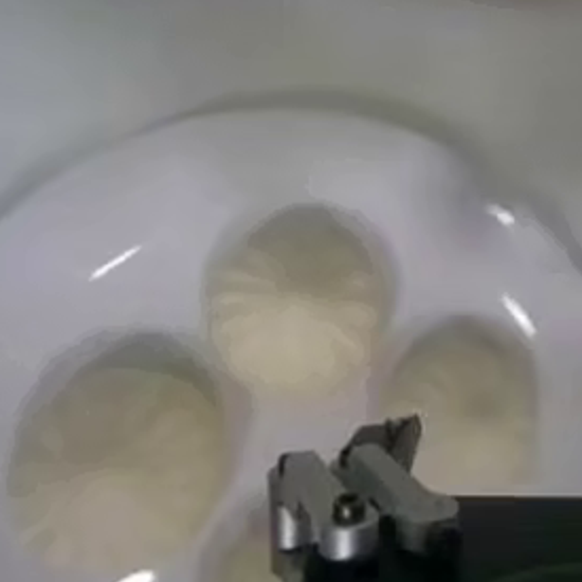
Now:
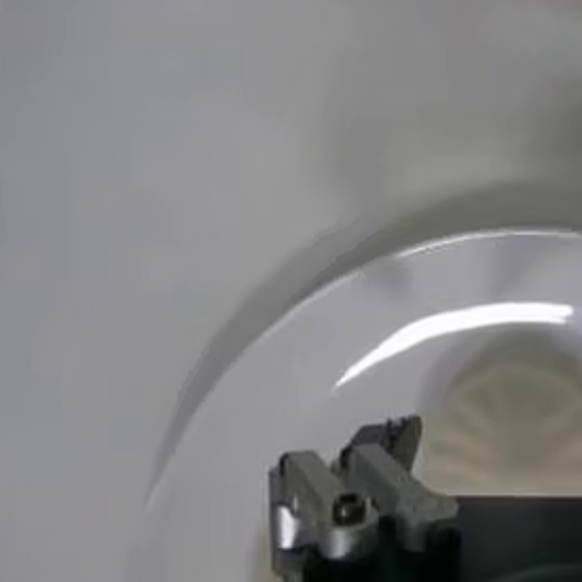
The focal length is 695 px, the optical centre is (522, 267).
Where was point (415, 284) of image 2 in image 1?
[198, 158]
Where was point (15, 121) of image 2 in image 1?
out of view
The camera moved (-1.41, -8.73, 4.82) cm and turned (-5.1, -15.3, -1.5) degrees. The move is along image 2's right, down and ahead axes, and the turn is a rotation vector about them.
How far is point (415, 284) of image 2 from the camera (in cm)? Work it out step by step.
Match in image 1: (198, 158)
Lens distortion: small
Corrected for the turn = (198, 158) rotated by (5.1, 15.3, 1.5) degrees = (403, 99)
Parallax in y = 99 - 284 = -185 px
Pixels from centre = 99 - 267 = -168 px
Depth = (focal length · move down - pixels from centre · move ahead) / parallax = (695 · (-8.73) - (-168) · 4.82) / (-185) = (-6067.35 - (-809.76)) / (-185) = -5257.59 / (-185) = 28.4 cm
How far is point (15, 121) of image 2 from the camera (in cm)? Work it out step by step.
Match in image 1: out of view, so can't triangulate
Depth by eye ≈ 30.0 cm
